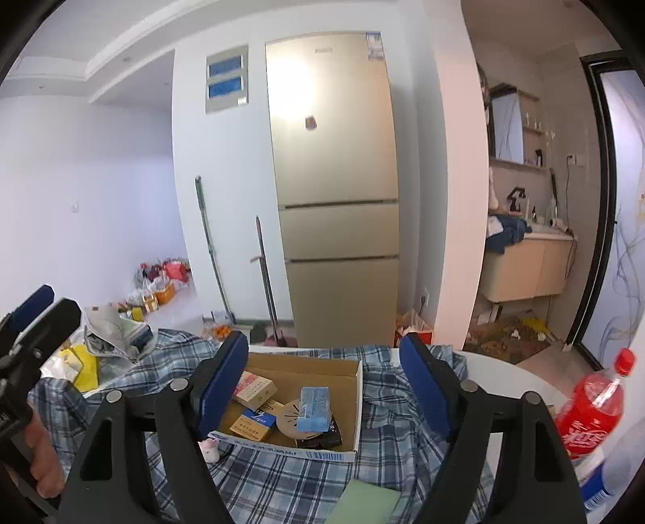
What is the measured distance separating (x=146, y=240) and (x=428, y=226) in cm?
310.7

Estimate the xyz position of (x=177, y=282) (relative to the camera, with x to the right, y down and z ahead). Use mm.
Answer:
(-1745, 163, 2650)

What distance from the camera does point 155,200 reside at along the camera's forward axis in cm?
264.8

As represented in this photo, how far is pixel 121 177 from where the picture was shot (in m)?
2.042

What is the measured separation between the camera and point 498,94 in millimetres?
1231

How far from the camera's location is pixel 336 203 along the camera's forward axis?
3.323 ft

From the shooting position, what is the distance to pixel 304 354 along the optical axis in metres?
0.499

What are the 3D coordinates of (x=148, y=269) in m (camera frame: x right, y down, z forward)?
(-2.127, -0.003, 2.501)

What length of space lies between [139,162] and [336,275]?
293.7cm

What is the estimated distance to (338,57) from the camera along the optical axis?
2.512ft

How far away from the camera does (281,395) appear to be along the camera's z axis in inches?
15.30

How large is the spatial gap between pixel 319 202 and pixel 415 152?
0.827m

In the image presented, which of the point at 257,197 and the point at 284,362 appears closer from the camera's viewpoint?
the point at 284,362

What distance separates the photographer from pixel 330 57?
76.8 centimetres

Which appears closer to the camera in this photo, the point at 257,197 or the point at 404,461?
the point at 404,461

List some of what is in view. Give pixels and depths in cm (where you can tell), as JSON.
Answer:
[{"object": "cardboard box", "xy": [357, 379]}, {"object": "plaid shirt", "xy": [403, 439], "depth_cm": 28.7}]

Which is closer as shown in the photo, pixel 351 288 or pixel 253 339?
pixel 351 288

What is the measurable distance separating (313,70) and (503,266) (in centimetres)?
134.5
